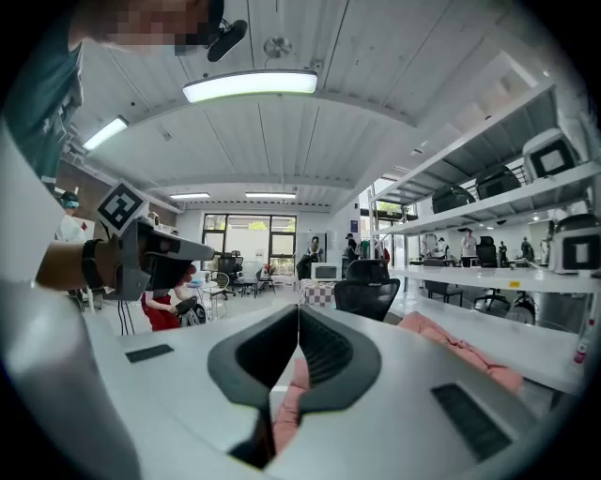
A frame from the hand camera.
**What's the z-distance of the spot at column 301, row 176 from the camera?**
Approximately 299 cm.

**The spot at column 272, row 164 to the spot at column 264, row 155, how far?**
~32 cm

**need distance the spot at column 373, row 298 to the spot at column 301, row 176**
Somewhere around 279 cm.

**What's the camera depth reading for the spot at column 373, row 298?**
89 cm.

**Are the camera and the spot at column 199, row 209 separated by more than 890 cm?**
Nope

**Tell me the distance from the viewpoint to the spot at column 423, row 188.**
116 cm, roughly.

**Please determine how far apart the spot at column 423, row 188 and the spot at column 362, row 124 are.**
I get 117 cm.

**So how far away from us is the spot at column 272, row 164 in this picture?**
About 256 cm from the camera.

